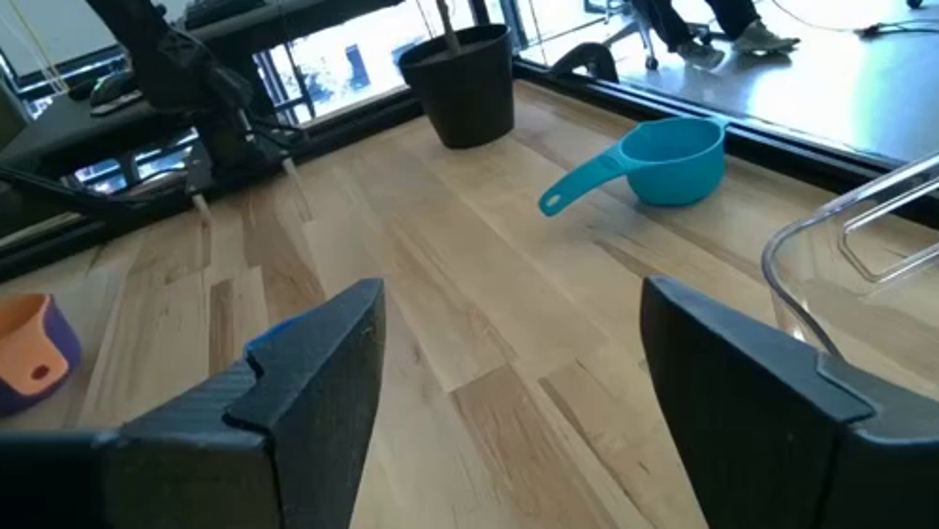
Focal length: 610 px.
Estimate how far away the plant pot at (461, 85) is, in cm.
60.3
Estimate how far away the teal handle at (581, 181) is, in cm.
41.3
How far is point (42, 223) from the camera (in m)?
0.756
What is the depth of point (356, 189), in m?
0.620
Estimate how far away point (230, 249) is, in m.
0.574
